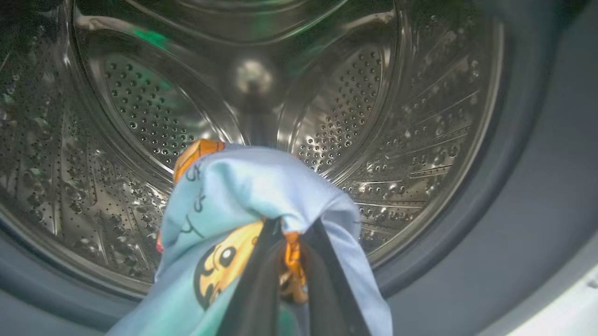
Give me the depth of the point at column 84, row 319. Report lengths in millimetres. 141 millimetres.
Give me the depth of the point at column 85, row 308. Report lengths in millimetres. 150 millimetres.
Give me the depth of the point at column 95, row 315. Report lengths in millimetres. 151 millimetres.
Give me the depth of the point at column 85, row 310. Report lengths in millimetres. 148 millimetres.
